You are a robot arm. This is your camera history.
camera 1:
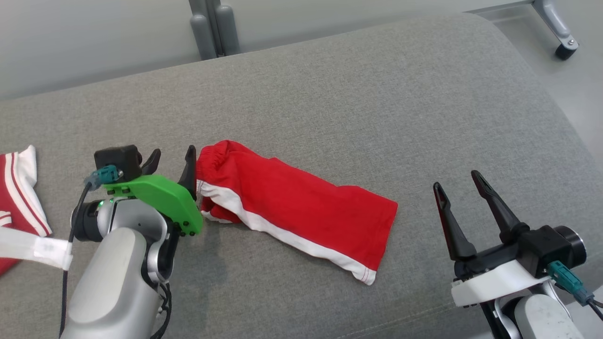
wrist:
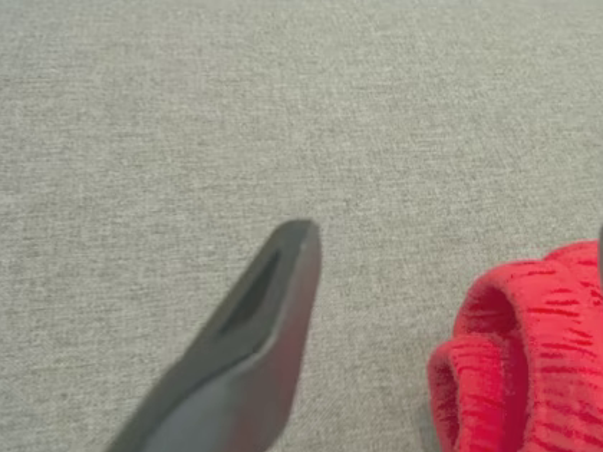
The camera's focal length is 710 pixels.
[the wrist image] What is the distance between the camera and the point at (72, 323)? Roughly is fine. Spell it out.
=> twenty-one centimetres
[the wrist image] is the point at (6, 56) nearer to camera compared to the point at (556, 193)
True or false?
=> false
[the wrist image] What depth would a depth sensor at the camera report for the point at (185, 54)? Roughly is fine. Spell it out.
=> thirty centimetres
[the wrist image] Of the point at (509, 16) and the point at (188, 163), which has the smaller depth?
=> the point at (188, 163)
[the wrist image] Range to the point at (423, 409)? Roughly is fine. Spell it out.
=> twenty centimetres
